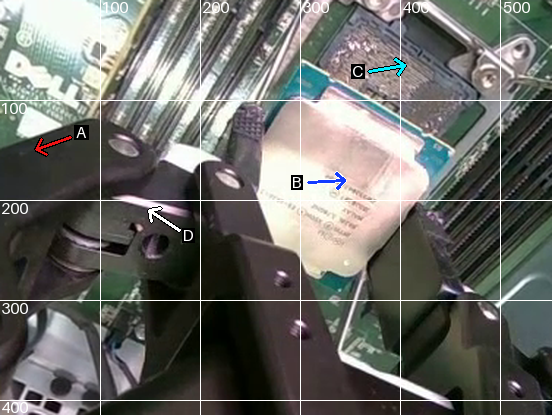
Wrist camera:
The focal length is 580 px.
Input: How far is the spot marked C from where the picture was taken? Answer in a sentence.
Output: The camera's distance to the spot marked C comes out to 193 millimetres.
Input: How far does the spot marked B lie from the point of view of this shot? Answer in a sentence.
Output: The spot marked B is at a depth of 143 millimetres.
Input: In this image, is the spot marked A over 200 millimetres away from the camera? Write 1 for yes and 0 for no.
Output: 0
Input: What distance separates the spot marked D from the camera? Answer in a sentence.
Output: The spot marked D sits 101 millimetres from the camera.
